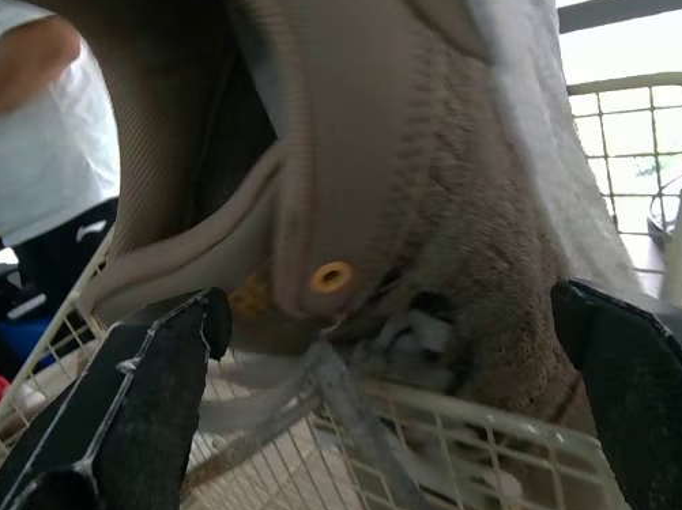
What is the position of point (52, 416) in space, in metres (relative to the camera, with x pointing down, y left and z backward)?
(0.019, 0.035, -0.064)

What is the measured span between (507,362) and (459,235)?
35 mm

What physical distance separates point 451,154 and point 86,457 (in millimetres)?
69

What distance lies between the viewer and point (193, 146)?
117 millimetres

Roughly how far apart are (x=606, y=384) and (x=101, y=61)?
111 millimetres

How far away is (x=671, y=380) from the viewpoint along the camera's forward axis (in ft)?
0.231

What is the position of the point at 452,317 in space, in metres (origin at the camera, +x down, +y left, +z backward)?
(0.013, -0.024, -0.114)

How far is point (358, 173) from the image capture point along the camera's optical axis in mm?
85

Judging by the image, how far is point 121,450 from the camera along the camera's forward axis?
6.4cm

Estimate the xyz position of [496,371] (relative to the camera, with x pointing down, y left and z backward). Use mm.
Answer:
(26, -35, -119)

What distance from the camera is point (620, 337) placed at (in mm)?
83

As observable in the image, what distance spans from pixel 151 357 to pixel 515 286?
0.071 meters

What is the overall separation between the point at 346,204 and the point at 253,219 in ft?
0.056

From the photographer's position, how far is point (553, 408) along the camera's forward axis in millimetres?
122

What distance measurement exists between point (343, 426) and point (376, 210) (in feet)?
0.217

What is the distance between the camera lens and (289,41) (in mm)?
77

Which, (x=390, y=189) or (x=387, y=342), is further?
(x=387, y=342)

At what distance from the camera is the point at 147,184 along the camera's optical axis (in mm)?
118

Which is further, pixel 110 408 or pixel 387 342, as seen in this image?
pixel 387 342

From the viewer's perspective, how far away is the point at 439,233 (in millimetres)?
99

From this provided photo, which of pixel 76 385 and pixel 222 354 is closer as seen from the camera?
pixel 76 385
